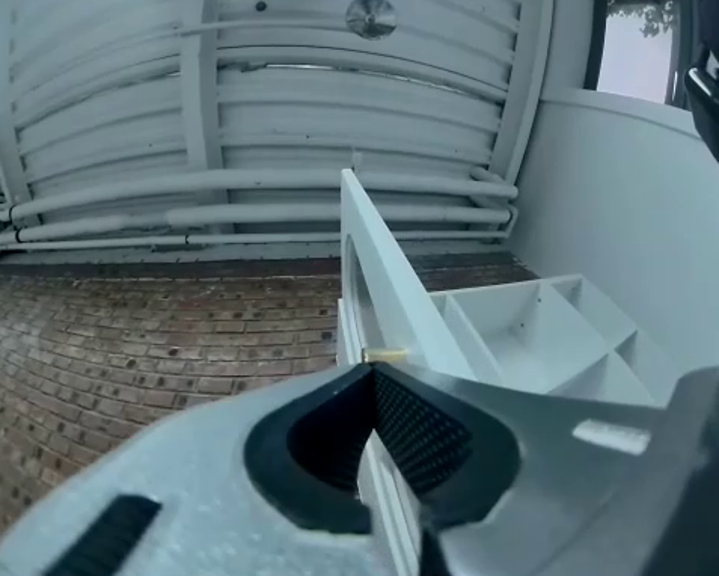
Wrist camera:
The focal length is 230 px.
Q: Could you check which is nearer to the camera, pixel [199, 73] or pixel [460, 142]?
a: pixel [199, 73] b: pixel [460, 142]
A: a
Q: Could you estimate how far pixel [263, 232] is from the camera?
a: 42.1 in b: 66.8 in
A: a
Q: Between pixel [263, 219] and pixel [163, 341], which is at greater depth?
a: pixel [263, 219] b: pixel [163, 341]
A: a
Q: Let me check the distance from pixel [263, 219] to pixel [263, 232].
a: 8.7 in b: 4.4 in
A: b
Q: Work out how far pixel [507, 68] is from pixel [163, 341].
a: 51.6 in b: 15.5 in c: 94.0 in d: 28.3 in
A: c
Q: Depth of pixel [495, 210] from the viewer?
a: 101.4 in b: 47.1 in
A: b
